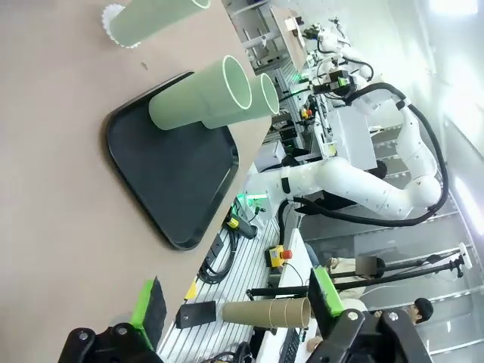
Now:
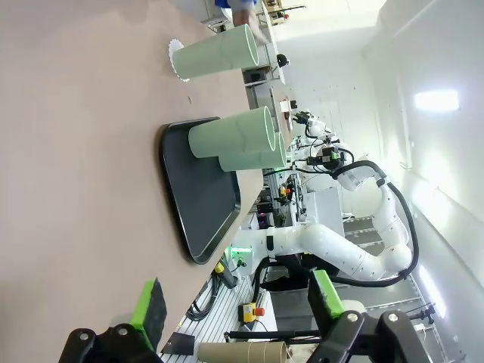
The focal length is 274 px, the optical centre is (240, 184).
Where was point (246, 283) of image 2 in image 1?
[272, 224]
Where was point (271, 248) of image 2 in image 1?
[287, 191]
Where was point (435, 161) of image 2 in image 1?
[460, 67]
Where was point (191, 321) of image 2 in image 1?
[210, 285]
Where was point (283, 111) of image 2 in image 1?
[290, 29]
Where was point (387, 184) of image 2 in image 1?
[408, 106]
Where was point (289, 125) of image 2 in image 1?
[300, 43]
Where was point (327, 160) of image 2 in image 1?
[335, 87]
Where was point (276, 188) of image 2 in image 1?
[296, 111]
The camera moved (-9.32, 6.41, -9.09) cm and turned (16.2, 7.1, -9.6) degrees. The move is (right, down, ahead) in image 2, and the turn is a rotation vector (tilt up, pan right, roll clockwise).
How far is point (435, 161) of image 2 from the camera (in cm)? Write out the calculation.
Match in image 1: (460, 67)
Lens distortion: too large to triangulate
Depth ~ 275.5 cm
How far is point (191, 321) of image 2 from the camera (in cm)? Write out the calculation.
Match in image 1: (210, 285)
Lens distortion: too large to triangulate
Depth ~ 70.0 cm
